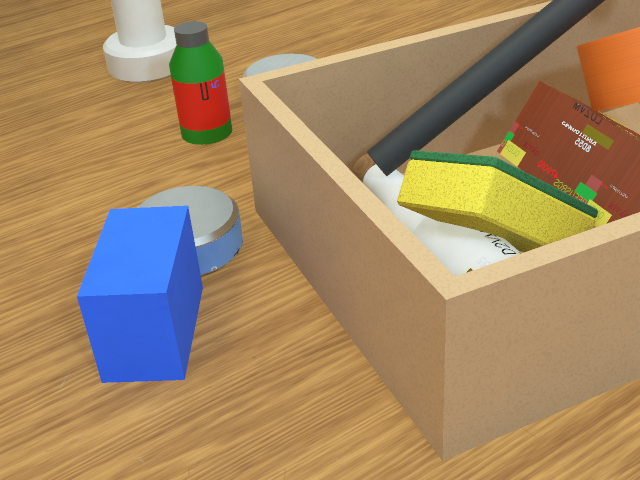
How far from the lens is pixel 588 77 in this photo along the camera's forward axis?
0.628 meters

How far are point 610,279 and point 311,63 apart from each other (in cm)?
30.0

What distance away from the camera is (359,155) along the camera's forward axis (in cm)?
73.4

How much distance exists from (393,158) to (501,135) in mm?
172

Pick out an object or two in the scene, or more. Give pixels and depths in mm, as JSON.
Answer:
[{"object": "bottle", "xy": [199, 86], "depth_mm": 801}, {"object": "sponge", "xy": [492, 199], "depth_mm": 524}]

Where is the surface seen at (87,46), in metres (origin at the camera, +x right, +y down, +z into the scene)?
(-0.277, -0.230, 1.052)

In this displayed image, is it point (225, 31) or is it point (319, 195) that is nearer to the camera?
point (319, 195)

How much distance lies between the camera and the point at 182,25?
799mm

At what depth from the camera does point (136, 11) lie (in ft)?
3.039

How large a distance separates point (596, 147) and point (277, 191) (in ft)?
0.753

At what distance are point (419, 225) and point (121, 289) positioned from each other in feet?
0.673

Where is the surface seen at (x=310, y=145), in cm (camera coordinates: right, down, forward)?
(-0.6, -6.2, 57.6)

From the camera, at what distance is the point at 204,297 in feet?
2.121

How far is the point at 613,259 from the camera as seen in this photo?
47.9 cm

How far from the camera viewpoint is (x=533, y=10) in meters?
0.738

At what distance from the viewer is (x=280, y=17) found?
1.087 m

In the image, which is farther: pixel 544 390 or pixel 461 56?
pixel 461 56

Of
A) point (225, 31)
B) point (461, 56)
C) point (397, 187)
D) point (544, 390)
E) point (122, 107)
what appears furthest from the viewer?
point (225, 31)
